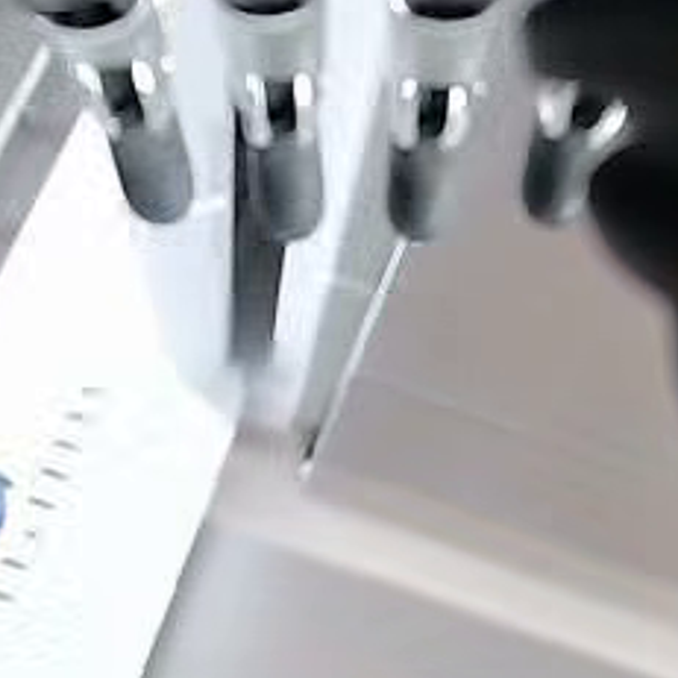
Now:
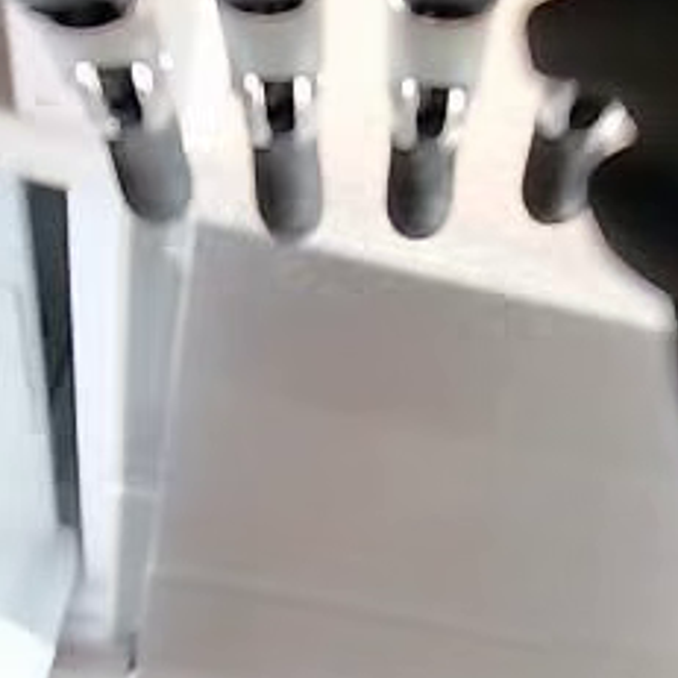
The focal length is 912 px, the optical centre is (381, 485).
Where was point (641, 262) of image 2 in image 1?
on the gripper
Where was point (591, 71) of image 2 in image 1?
on the gripper
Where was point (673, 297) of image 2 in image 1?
on the gripper
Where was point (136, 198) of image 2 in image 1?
on the gripper
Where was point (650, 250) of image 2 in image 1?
on the gripper
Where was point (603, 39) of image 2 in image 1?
on the gripper
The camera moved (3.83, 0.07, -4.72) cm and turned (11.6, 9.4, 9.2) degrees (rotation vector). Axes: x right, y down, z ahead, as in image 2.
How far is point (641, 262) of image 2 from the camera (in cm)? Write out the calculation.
Same point in image 1: it moves with the camera, so can't triangulate
Depth: about 6.6 cm
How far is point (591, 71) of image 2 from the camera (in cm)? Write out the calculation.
Same point in image 1: it moves with the camera, so can't triangulate
Depth: about 6.1 cm
